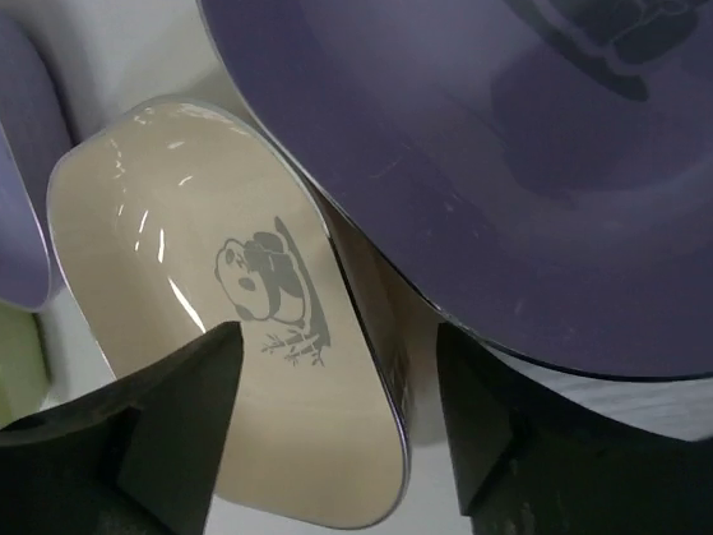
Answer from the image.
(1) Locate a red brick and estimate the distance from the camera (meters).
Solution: This image doesn't seem to have a red brick in it.
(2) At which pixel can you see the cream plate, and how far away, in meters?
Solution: 193,262, 0.208 m
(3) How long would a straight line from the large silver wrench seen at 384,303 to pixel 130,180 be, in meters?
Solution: I'd need a view that shows the large silver wrench, and this one doesn't.
